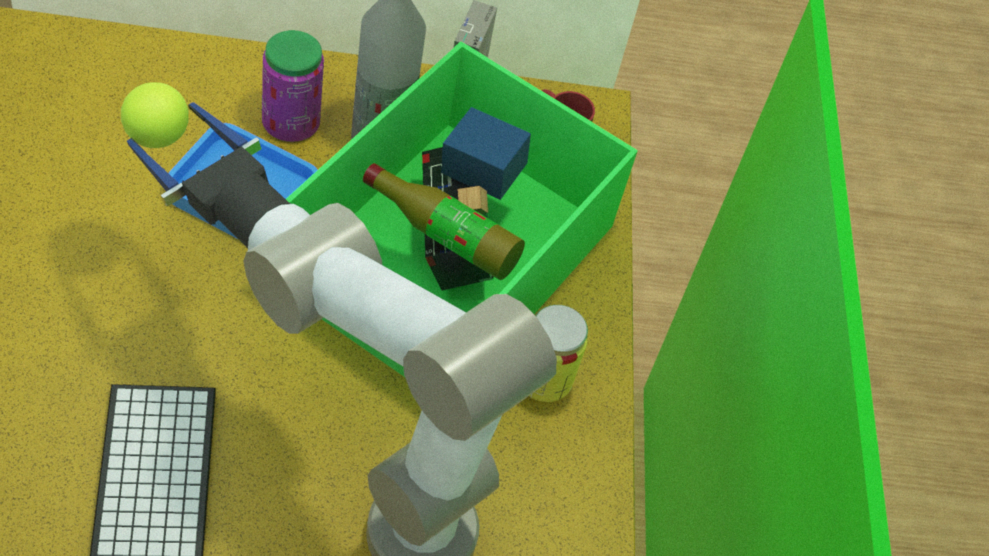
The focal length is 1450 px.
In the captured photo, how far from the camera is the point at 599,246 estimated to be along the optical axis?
208.5cm

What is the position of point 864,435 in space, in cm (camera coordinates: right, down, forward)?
(42.9, 18.3, 168.6)

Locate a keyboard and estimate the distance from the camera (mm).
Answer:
(154, 472), 1768 mm

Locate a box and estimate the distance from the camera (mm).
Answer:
(485, 153), 1937 mm

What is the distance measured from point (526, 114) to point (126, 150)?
572mm

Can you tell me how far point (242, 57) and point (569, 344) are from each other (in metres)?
0.74

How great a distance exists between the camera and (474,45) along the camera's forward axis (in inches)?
80.71

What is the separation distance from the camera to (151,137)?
5.711ft

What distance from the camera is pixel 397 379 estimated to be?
1.91m

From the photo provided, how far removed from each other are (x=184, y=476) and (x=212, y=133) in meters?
0.55

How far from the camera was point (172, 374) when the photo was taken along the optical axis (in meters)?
1.87

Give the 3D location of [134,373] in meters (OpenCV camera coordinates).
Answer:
(-0.462, 0.122, 1.859)

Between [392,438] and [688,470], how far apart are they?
2.693 feet

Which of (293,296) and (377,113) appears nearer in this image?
(293,296)

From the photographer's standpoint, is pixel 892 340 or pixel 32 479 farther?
pixel 892 340

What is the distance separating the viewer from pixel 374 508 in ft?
5.76

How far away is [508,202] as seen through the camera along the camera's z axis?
2105mm

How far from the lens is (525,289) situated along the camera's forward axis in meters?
1.87

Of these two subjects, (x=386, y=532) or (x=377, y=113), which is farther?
(x=377, y=113)
